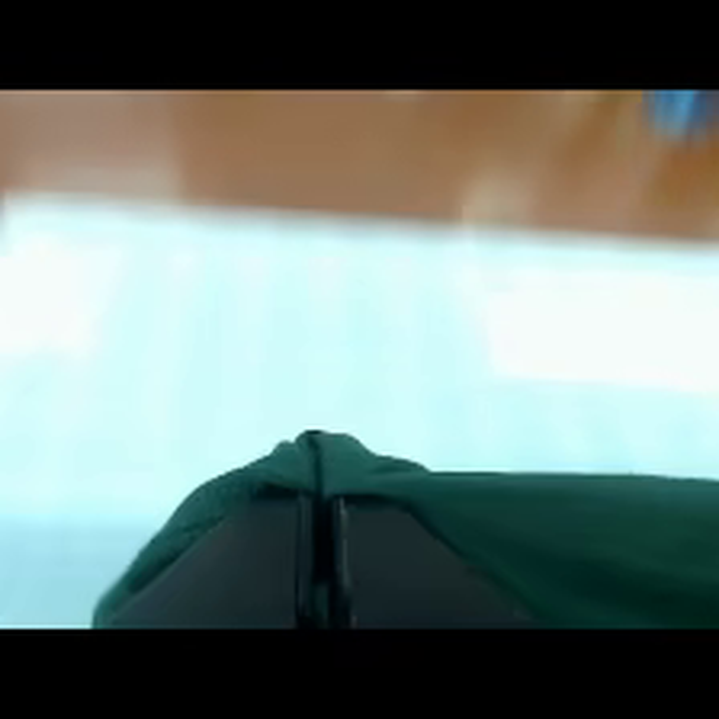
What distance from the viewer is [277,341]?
0.772 m

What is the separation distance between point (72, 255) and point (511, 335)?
466 millimetres

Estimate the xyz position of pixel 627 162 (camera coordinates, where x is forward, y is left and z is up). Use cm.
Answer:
(85.7, -32.6, 23.4)

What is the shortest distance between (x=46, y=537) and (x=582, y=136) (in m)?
0.675

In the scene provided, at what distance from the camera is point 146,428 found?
0.691m

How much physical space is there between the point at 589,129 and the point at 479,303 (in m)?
0.225

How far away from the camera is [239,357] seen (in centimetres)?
75.4

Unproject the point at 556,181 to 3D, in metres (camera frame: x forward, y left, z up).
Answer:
(0.870, -0.251, 0.216)

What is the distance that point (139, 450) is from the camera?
0.677m

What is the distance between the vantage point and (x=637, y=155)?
853 mm

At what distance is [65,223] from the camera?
32.51 inches

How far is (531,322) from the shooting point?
82.1 cm

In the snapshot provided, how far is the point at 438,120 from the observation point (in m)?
0.837

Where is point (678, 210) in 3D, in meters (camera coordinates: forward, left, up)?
(0.896, -0.400, 0.189)

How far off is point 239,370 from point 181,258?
0.153m

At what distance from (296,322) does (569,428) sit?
289 millimetres

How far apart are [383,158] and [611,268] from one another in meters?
0.287

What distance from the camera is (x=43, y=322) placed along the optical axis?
74.9cm
